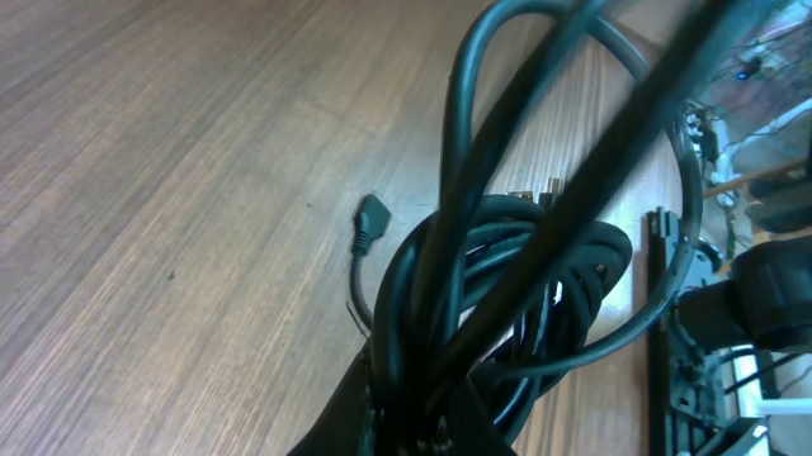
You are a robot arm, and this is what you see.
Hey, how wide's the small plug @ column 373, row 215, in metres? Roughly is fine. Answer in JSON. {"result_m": 0.03}
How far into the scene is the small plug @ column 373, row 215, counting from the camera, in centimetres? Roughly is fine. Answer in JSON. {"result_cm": 40}
